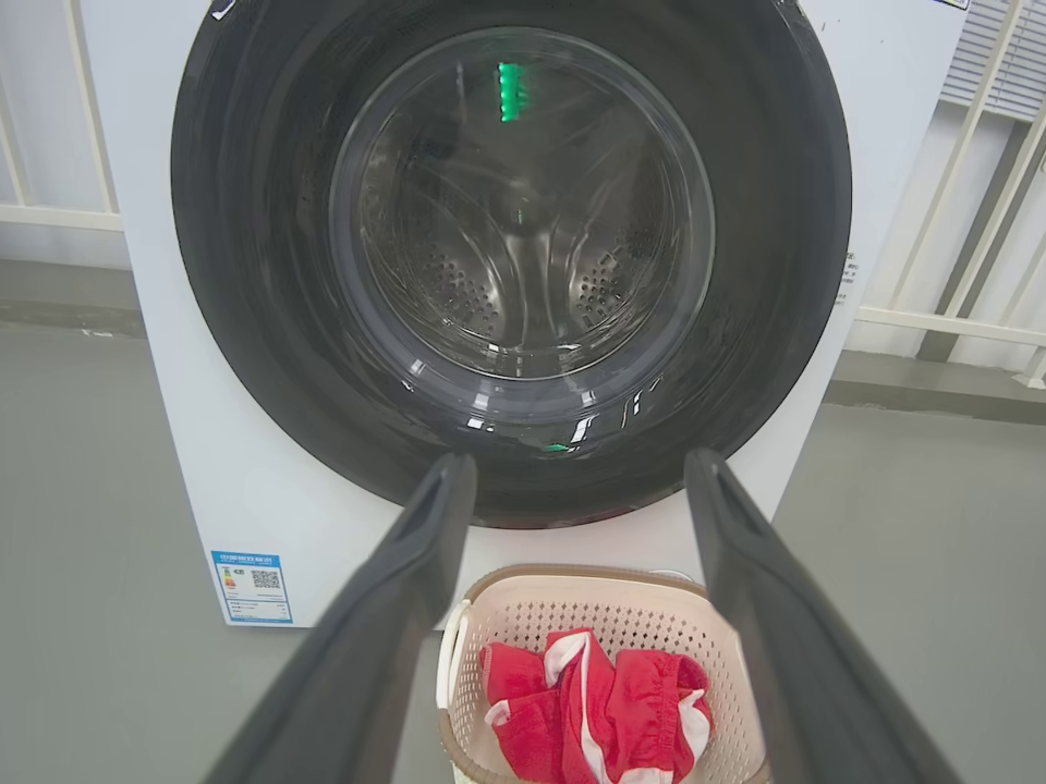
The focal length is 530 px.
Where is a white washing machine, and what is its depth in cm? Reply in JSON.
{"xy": [494, 210], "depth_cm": 46.2}
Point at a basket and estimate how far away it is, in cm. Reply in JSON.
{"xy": [648, 611], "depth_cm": 62.4}
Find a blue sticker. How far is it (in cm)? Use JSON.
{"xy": [246, 570], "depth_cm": 57.6}
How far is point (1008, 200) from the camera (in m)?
1.483
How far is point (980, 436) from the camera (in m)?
1.494
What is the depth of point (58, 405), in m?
0.978
